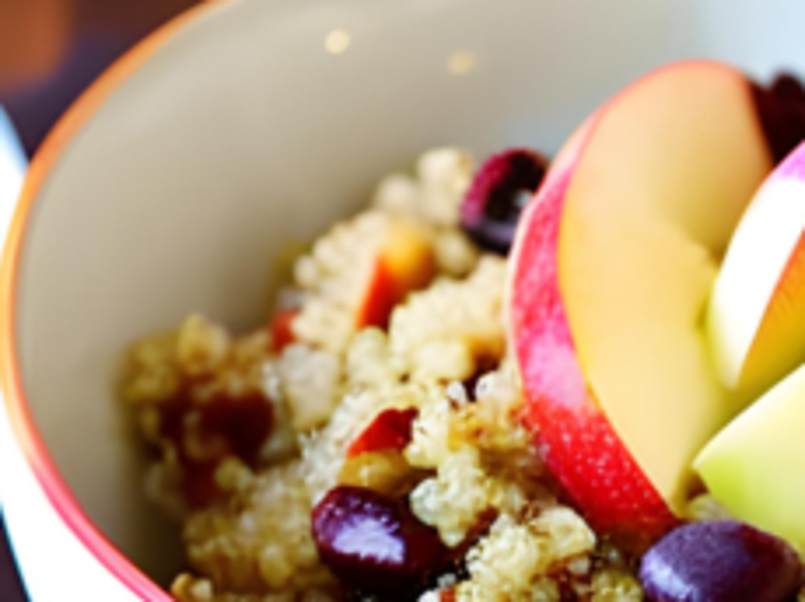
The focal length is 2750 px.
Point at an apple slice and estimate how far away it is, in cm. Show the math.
Position in the image: (635, 288)
Endpoints: (593, 523), (673, 64)
Span in pixels = sqrt((673 - 593)**2 + (523 - 64)**2) = 466 px
Real span ~ 5.7 cm
Distance from the camera = focal length * real span / span in pixels = 2750 * 5.7 / 466 = 33.6 cm
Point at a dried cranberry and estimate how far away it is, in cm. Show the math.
Position in the image: (722, 575)
Endpoints: (642, 572), (803, 575)
Span in pixels = sqrt((803 - 642)**2 + (575 - 572)**2) = 161 px
Real span ~ 1.8 cm
Distance from the camera = focal length * real span / span in pixels = 2750 * 1.8 / 161 = 30.7 cm
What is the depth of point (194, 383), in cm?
35.7
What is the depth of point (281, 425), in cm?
35.4
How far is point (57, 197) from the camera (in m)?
0.348
